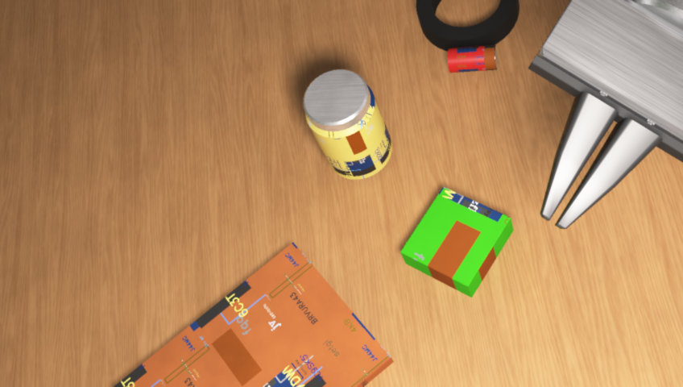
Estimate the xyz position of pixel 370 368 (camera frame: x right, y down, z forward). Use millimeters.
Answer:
(26, 161, 884)

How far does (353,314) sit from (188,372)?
171 mm

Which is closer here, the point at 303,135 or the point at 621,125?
the point at 621,125

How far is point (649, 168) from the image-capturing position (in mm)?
923

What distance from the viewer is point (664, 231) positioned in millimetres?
889

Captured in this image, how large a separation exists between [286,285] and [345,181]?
13.0 centimetres

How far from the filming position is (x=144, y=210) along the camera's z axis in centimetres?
104.9

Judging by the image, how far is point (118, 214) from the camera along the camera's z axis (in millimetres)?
1055

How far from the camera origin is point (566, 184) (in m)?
0.605

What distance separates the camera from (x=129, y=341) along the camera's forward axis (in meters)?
0.976

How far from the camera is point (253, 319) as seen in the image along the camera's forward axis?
93.8cm

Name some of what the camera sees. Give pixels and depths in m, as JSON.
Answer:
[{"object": "battery", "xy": [472, 59], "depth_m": 1.006}]

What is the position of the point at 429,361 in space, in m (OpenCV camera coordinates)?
(0.082, 0.155, 0.886)

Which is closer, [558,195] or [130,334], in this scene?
[558,195]

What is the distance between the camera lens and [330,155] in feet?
3.154

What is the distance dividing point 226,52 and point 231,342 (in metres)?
0.368

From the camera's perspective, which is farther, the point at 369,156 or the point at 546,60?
the point at 369,156

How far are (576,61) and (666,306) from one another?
346mm
